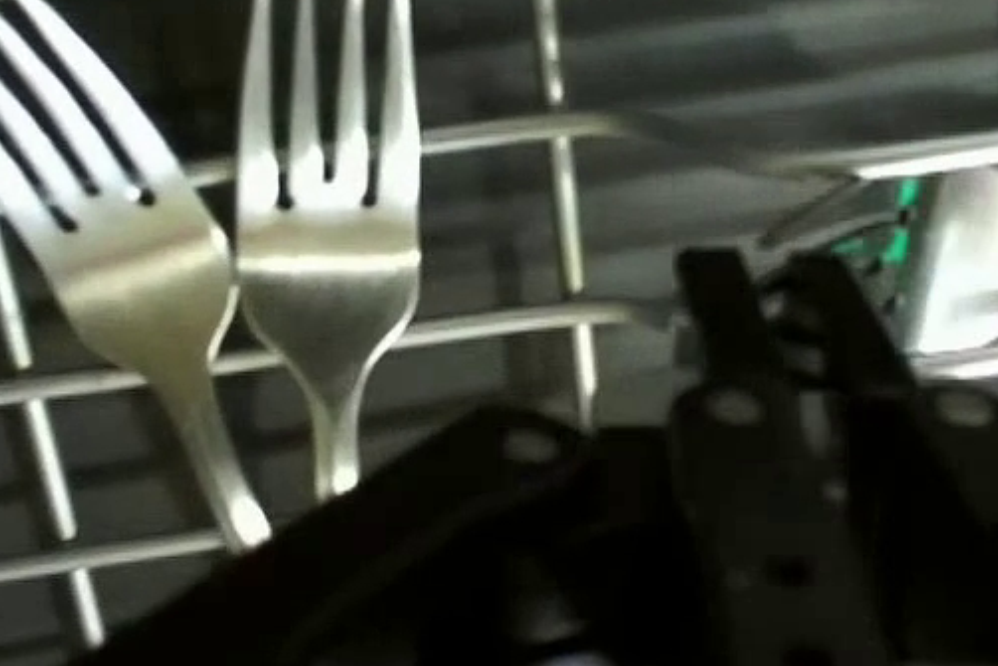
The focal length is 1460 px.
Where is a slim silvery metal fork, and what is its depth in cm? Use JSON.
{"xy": [327, 201], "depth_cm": 21.3}
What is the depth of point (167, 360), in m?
0.218
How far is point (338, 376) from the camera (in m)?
0.221
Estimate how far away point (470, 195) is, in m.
0.226
